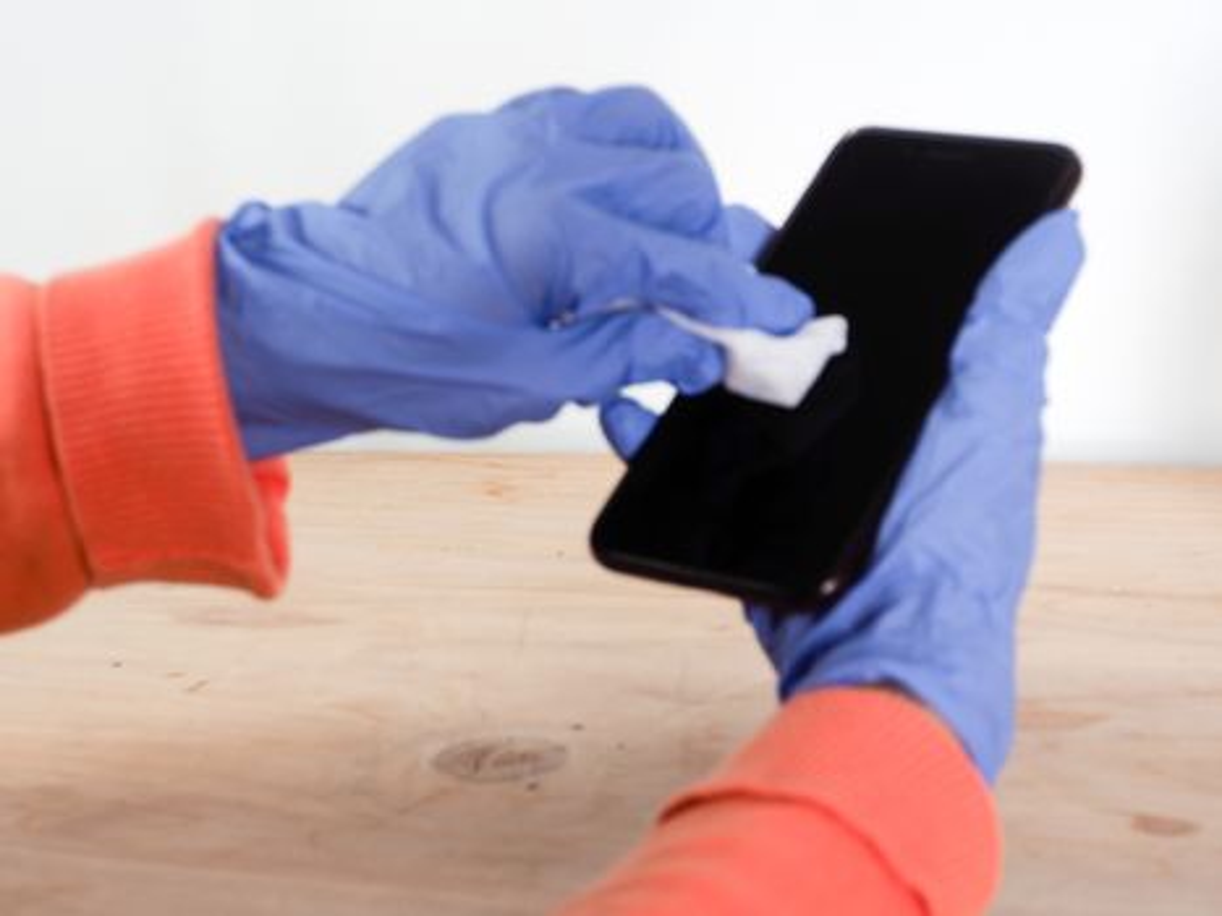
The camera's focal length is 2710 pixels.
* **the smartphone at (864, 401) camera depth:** 30.7 in.
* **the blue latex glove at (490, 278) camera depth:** 29.4 in.
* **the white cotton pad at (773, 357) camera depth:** 30.2 in.
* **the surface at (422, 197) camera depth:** 29.8 in.
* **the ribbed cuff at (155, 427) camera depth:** 28.7 in.
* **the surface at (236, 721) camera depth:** 35.8 in.
